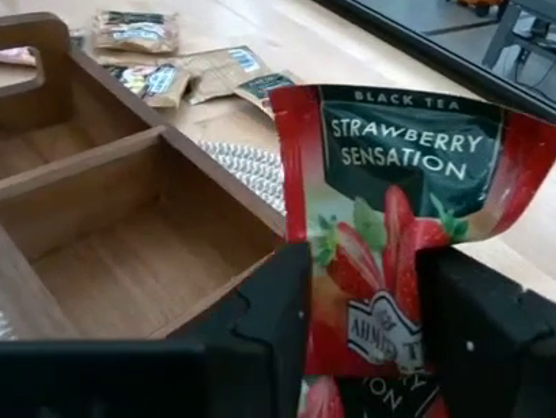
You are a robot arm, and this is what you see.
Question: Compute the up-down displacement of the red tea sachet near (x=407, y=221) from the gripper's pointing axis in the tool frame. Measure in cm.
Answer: Up by 1.6 cm

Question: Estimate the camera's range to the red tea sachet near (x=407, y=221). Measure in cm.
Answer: About 8.7 cm

